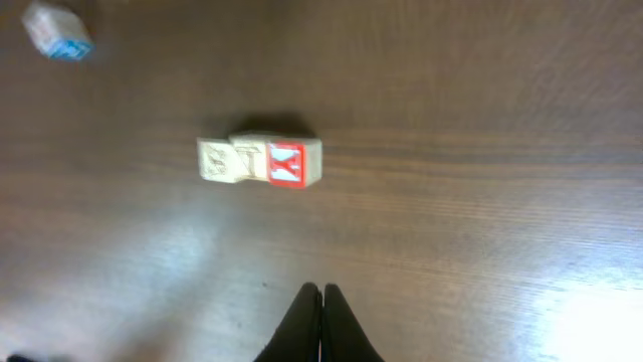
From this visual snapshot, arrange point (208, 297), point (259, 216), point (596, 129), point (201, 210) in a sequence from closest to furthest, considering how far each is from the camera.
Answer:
point (596, 129) < point (259, 216) < point (201, 210) < point (208, 297)

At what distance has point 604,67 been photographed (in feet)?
0.592

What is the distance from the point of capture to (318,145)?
249mm

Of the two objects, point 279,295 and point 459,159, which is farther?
point 279,295

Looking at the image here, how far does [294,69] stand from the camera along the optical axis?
0.250 meters

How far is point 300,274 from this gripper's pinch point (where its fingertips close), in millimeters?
203

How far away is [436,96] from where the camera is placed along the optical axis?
216 millimetres

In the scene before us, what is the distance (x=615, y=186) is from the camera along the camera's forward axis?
0.624 feet

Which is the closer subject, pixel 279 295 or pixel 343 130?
pixel 343 130

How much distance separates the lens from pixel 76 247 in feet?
1.359

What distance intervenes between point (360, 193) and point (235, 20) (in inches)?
6.69

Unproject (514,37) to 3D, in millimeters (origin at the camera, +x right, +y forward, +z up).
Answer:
(117, 193, 85)

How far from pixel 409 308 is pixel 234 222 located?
170 mm

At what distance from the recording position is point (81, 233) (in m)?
0.403

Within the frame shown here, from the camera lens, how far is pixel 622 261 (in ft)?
0.648

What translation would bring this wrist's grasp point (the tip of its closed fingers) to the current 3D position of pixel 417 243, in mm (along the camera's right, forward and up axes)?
(74, 149, -13)

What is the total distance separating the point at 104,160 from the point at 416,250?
337 mm

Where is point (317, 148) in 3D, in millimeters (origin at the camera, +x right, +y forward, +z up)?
(0, 248, 24)

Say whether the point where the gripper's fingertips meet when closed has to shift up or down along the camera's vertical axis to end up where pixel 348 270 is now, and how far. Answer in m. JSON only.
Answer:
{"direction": "down", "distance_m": 0.041}

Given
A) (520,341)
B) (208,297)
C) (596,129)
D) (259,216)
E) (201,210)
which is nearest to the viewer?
(596,129)

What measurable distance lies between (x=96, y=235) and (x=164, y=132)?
0.600 ft

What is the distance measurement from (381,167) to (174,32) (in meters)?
0.215

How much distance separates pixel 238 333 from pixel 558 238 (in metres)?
0.297

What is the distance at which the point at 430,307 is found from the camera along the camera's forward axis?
0.251 meters

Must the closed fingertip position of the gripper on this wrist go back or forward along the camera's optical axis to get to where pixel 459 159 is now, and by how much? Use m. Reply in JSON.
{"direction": "forward", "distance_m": 0.125}

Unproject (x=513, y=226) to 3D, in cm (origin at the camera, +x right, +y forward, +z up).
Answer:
(13.0, 21.6, -3.1)
